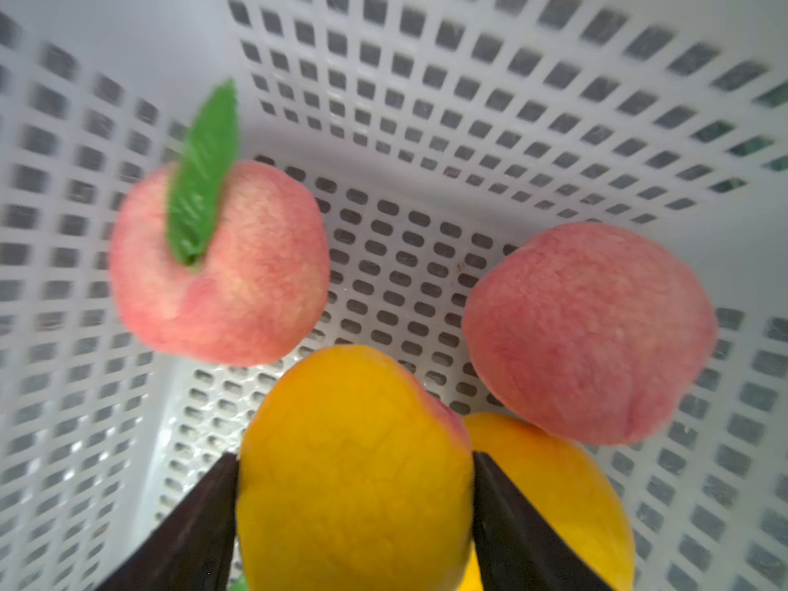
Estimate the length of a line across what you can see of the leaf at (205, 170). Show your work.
True size ~ 1.3 cm
Endpoints: (179, 163), (224, 176)
Apparent size = sqrt((224 - 179)**2 + (176 - 163)**2) = 47 px
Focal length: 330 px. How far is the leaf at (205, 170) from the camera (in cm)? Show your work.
Distance = focal length * true size / apparent size = 330 * 1.3 / 47 = 9.1 cm
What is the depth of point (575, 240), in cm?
10.9
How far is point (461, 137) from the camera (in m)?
0.121
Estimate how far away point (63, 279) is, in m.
0.110
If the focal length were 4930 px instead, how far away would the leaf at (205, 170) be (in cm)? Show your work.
Distance = focal length * true size / apparent size = 4930 * 1.3 / 47 = 136.4 cm
